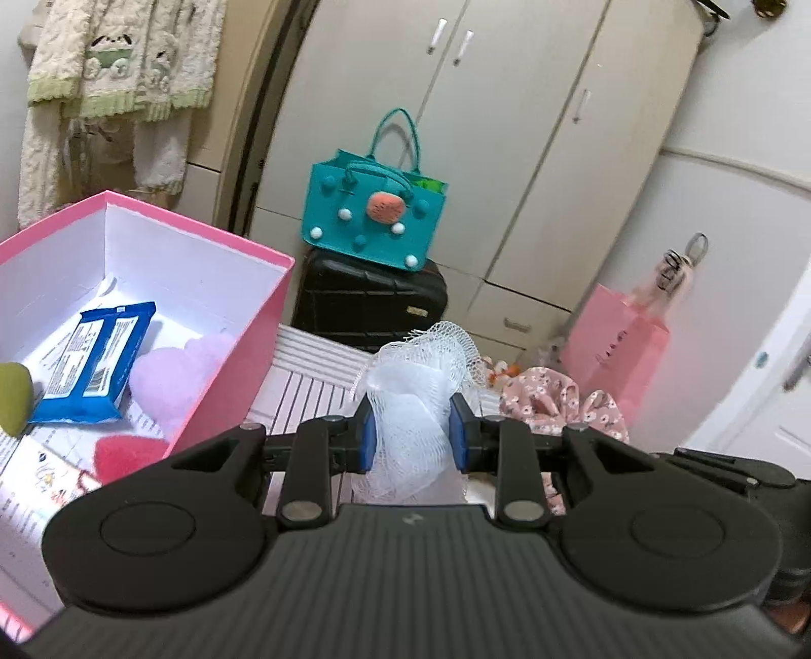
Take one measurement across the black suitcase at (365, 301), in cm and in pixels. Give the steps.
Actual size ≈ 34.8 cm
Endpoints: (298, 294), (444, 311)
Size in pixels = sqrt((444 - 298)^2 + (311 - 294)^2) = 147 px
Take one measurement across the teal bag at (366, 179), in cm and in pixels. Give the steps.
Actual size ≈ 28.9 cm
Endpoints: (313, 165), (444, 200)
Size in pixels = sqrt((444 - 313)^2 + (200 - 165)^2) = 136 px
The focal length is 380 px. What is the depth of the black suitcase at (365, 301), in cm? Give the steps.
Depth = focal length * actual size / size in pixels = 380 * 34.8 / 147 = 90.0 cm
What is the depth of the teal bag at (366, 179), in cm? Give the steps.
Depth = focal length * actual size / size in pixels = 380 * 28.9 / 136 = 80.8 cm
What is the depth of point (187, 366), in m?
0.237
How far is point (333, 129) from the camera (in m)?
0.869
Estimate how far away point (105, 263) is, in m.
0.276
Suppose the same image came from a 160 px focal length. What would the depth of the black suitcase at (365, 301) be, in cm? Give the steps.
Depth = focal length * actual size / size in pixels = 160 * 34.8 / 147 = 37.9 cm
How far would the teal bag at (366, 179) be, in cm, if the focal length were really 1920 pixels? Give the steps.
Depth = focal length * actual size / size in pixels = 1920 * 28.9 / 136 = 408.0 cm
